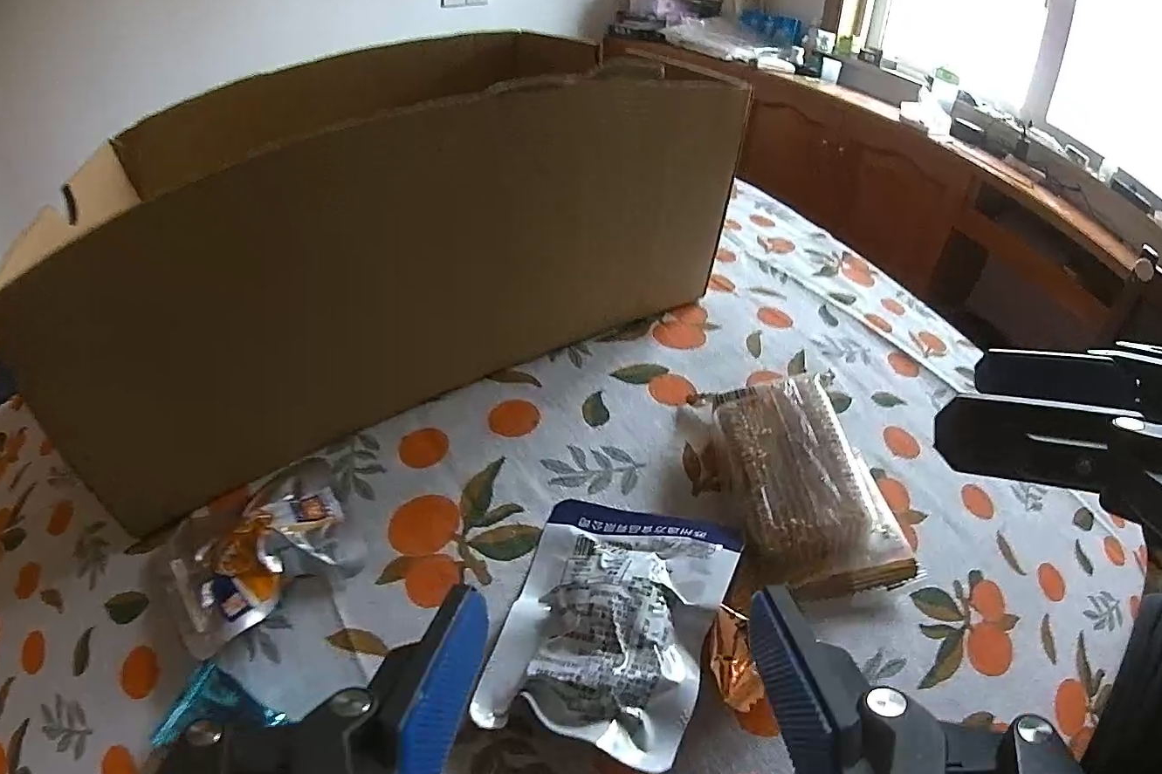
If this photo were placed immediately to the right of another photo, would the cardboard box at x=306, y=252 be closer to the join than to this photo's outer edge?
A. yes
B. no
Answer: A
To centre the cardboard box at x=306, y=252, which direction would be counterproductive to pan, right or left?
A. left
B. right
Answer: B
